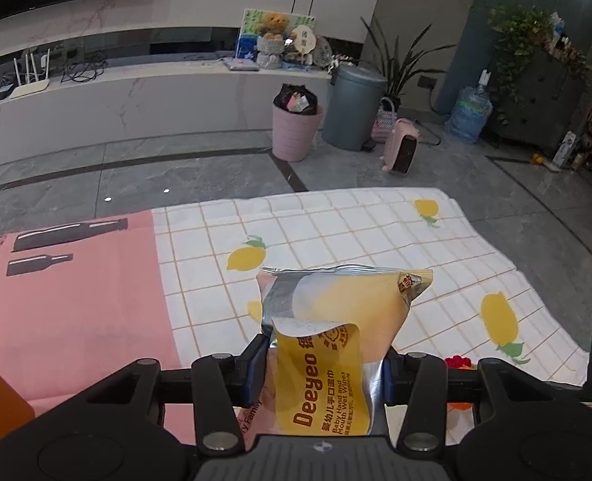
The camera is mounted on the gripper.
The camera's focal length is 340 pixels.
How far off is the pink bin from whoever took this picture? 1.32 m or so.
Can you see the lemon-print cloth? Yes
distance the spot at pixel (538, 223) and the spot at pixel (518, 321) The distance is about 1.53 m.
